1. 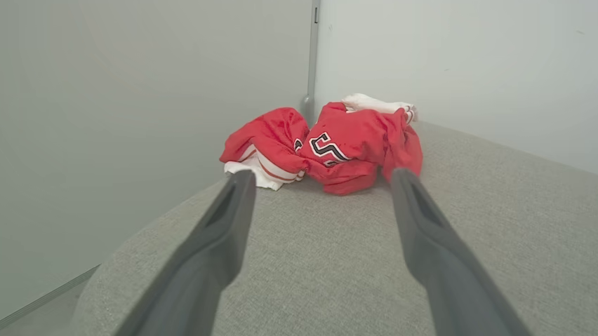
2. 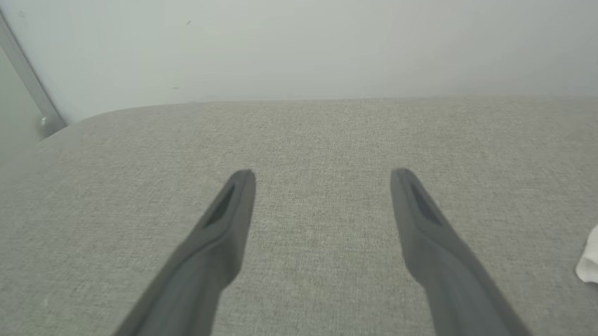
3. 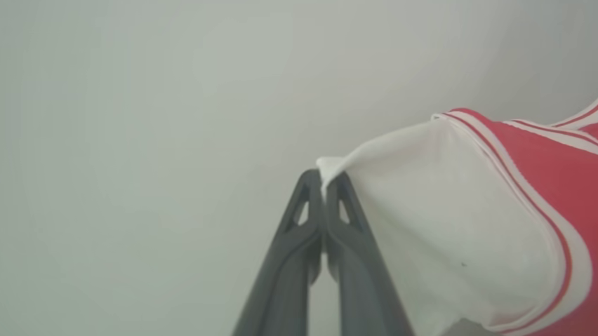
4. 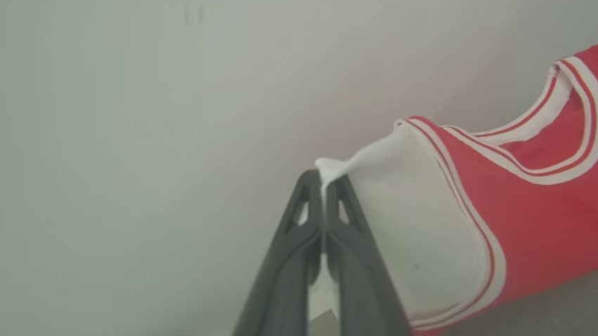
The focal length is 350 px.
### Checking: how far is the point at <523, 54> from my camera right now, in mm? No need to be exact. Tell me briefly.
Approximately 371mm.

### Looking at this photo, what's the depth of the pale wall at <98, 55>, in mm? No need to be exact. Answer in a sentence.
It's 291mm away.

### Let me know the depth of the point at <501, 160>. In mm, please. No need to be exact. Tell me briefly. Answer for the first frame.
Approximately 422mm.

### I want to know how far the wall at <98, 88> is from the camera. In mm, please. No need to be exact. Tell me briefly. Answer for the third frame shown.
Close to 337mm.

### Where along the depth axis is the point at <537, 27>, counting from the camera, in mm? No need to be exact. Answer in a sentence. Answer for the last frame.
It's 355mm away.

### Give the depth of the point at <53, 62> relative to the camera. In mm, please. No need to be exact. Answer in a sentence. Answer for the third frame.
It's roughly 321mm from the lens.

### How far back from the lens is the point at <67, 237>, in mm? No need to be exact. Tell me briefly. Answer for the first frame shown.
Maybe 584mm.

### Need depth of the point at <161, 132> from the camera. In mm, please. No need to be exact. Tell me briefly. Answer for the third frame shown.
Maybe 365mm.

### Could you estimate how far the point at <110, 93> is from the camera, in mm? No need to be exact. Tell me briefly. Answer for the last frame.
Estimated at 309mm.

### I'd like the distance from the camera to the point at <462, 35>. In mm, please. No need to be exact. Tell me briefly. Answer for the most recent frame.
342mm, roughly.

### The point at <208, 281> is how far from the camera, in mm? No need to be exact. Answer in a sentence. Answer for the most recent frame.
Its depth is about 460mm.

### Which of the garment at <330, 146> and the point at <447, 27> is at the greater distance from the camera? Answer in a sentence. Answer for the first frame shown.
That would be the point at <447, 27>.

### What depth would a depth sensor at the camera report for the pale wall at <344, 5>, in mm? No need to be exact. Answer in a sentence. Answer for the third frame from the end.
It's 483mm away.

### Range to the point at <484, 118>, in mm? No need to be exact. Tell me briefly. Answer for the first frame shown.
Somewhere near 685mm.

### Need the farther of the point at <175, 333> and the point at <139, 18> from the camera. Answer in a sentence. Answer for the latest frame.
The point at <175, 333> sits farther back.

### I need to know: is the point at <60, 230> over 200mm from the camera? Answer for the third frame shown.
yes

